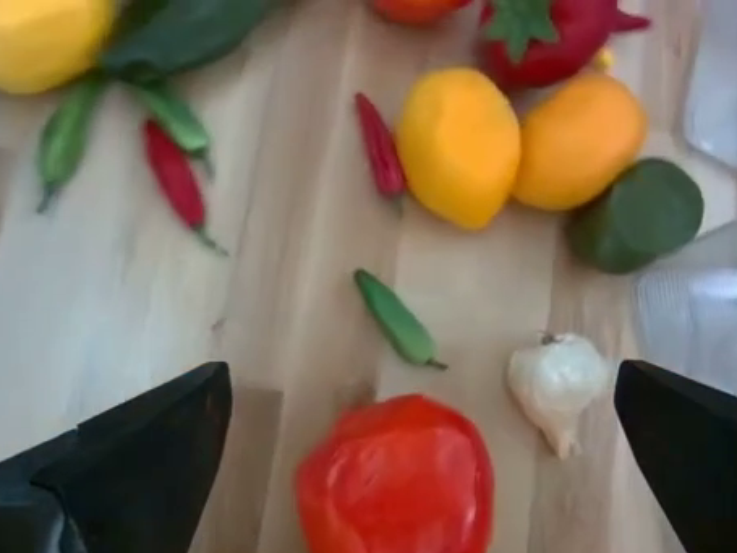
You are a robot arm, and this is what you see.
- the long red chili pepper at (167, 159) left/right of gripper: left
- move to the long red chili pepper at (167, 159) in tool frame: left by 0.104 m, up by 0.034 m and forward by 0.144 m
